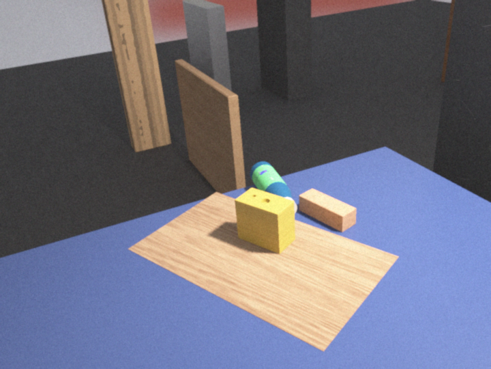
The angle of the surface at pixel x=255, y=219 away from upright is 0°.
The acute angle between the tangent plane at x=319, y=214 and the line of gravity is 0°.
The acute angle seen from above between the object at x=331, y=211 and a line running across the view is 50°.
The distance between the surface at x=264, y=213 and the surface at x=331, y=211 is 12 cm.
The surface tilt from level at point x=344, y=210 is 2°.
